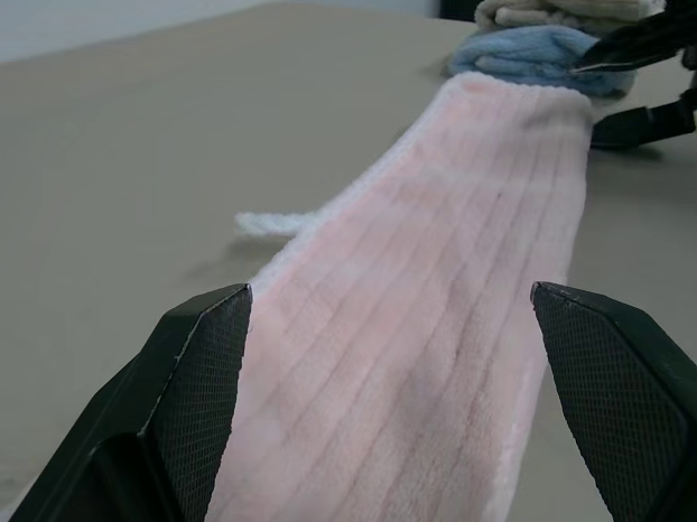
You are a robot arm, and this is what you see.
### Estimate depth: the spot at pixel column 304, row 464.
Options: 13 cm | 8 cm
13 cm

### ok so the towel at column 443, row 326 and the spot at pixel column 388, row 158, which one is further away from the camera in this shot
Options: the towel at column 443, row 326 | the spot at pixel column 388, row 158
the spot at pixel column 388, row 158

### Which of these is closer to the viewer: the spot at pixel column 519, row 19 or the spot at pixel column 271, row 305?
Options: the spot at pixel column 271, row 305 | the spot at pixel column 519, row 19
the spot at pixel column 271, row 305

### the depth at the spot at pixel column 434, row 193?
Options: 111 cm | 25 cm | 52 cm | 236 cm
25 cm

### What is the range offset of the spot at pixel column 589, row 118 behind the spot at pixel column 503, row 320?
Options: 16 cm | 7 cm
16 cm

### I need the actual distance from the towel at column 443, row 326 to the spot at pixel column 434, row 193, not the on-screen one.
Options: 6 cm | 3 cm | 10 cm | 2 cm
10 cm

